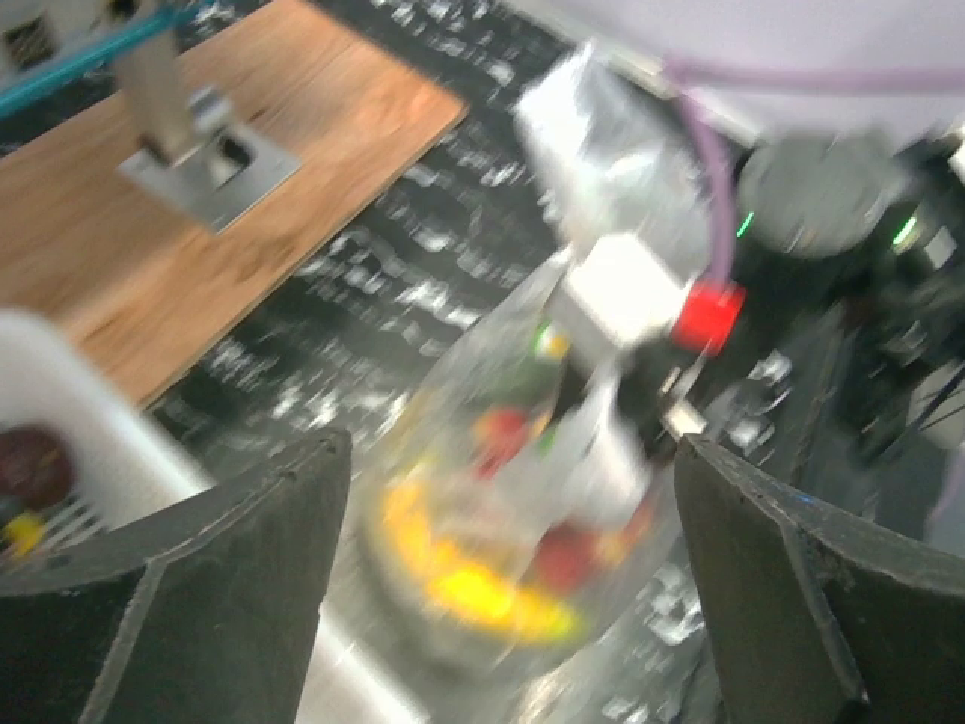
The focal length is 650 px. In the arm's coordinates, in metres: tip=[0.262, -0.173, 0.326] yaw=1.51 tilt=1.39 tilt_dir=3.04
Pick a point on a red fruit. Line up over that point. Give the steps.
Red fruit: pixel (564, 566)
Going straight down, the gripper lands at: (400, 625)
Gap right in the image ≈ 0.091 m
Gap up in the image ≈ 0.029 m
Image right, in the arm's axes = (cos(yaw), sin(yaw)) = (cos(1.51), sin(1.51)) = (0.061, 0.998)
Image up, in the arm's axes = (-sin(yaw), cos(yaw)) = (-0.998, 0.061)
Move = gap right · image right + gap up · image up = 0.091 · (0.061, 0.998) + 0.029 · (-0.998, 0.061) = (-0.023, 0.093) m
Goal = tip + move = (0.262, -0.173) + (-0.023, 0.093) = (0.239, -0.080) m
Distance to move = √((-0.023)² + 0.093²) = 0.096 m
Already lined up (within 0.02 m)? 0.096 ≥ 0.02, so no
